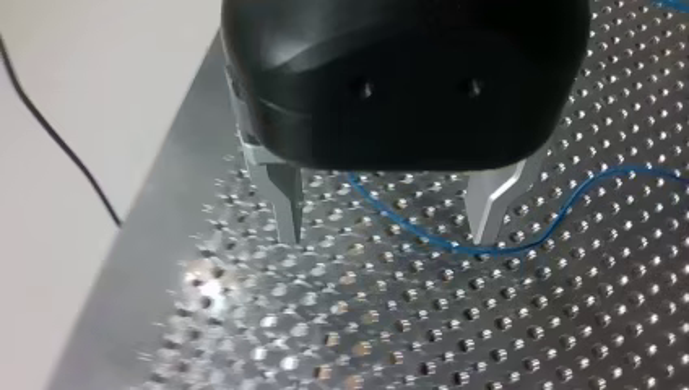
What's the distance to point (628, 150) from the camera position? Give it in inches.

Point (628, 150) sits about 14.1 in away.

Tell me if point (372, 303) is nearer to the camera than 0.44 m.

yes

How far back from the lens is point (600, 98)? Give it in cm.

It's about 37.3 cm away.

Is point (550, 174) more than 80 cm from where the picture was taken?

no

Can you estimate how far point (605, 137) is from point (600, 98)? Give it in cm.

They're about 3.4 cm apart.

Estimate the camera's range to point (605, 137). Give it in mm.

360 mm from the camera.

